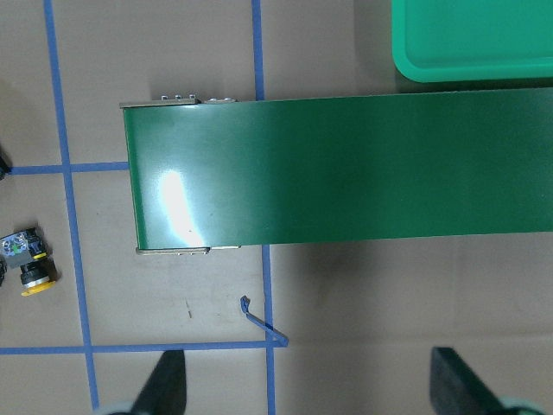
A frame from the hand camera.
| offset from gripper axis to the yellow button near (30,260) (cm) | 31 left, 4 down |
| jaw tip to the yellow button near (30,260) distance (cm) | 44 |
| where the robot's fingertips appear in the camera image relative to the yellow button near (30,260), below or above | below |
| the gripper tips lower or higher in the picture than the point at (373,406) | higher |
